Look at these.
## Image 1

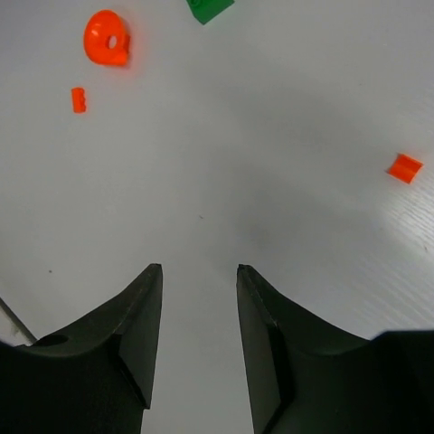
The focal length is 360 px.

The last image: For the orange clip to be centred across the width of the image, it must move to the right.
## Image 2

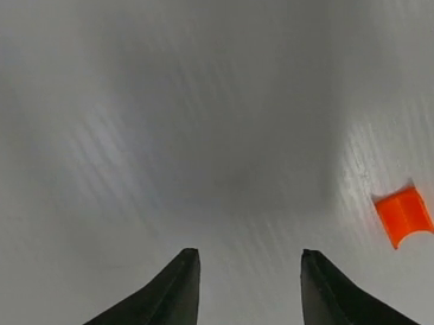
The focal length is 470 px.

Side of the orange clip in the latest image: right.
